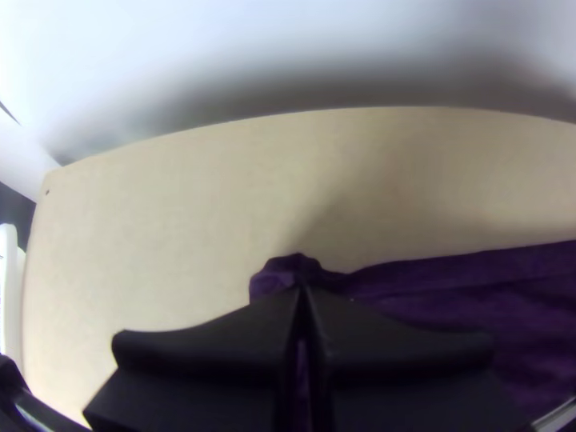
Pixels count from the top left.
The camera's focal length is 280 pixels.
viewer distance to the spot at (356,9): 25.7 cm.
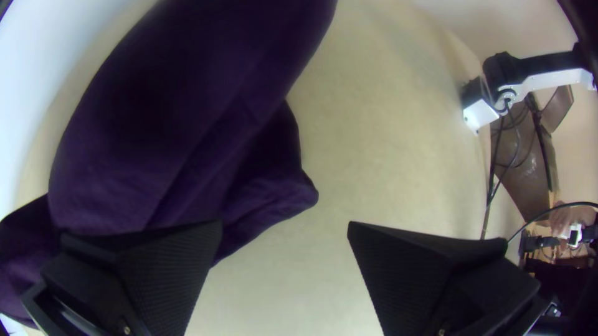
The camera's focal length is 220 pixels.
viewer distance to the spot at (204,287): 18.0 cm.
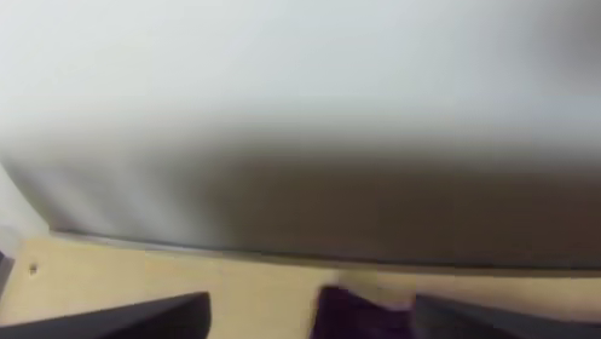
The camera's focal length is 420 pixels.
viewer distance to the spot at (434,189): 46.7 cm.
